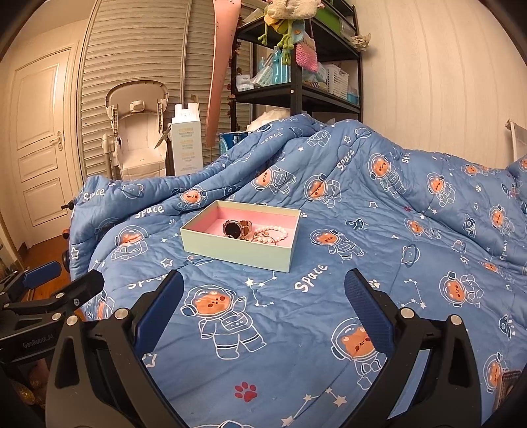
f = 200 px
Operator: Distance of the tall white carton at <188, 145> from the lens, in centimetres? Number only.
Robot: 70.5
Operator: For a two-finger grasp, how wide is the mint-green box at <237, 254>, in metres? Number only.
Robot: 0.216
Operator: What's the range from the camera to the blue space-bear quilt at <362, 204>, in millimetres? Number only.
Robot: 500
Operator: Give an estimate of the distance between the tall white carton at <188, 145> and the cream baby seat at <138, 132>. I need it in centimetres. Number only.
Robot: 87.6
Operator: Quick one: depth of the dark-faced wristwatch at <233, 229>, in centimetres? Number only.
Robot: 39.7
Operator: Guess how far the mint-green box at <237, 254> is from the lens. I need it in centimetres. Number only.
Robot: 32.8
